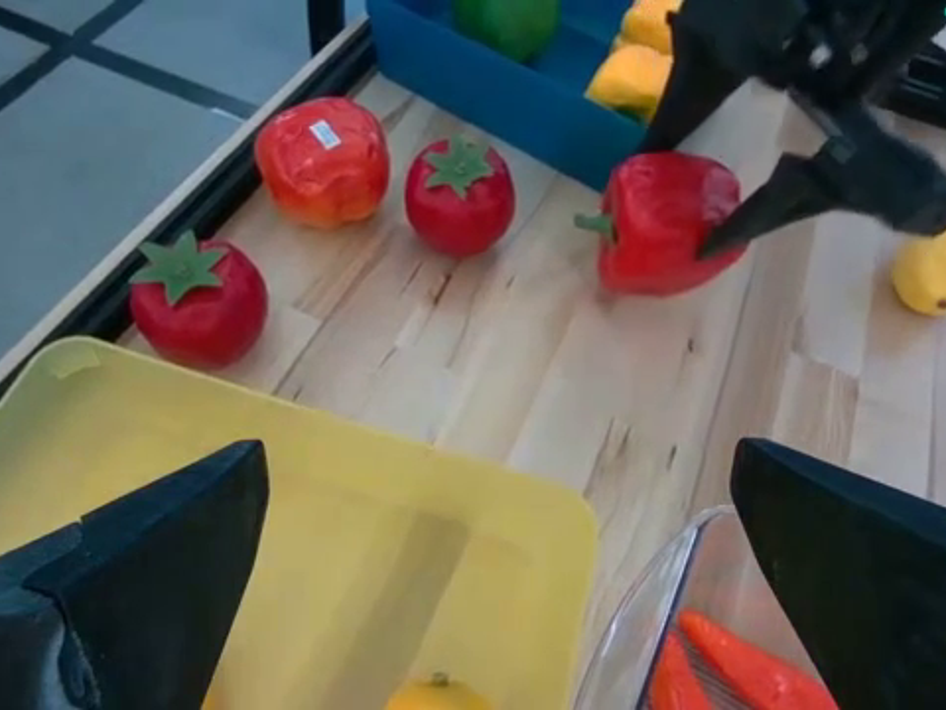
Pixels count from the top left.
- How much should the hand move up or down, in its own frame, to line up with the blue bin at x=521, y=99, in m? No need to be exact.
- 0.07 m up.
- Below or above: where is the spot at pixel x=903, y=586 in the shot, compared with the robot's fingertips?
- Below.
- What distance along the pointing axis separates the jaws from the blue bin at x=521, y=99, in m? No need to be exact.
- 0.37 m.
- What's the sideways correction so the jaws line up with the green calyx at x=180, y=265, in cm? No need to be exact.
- 14 cm to the left.
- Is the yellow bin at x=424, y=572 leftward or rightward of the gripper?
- Left.
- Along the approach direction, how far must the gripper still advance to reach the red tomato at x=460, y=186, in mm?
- 276 mm.
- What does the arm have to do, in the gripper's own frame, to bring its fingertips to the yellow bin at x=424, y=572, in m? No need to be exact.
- 0.02 m to the left, 0.15 m down, 0.16 m forward.
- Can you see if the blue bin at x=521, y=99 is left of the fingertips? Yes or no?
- No.
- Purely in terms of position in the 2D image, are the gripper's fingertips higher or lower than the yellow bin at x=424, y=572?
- Higher.
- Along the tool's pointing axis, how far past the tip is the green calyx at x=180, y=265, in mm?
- 213 mm.
